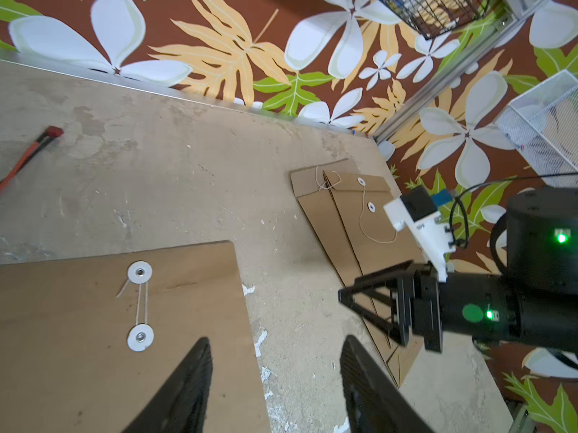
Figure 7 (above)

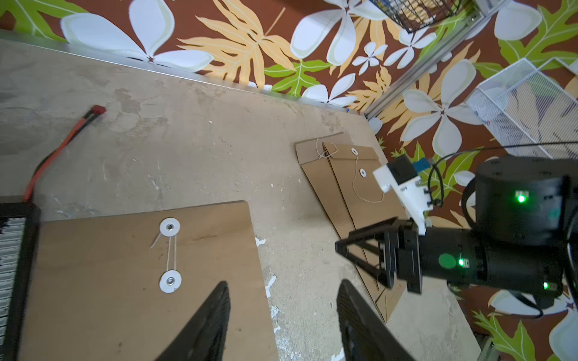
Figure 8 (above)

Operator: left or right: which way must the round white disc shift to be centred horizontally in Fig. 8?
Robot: right
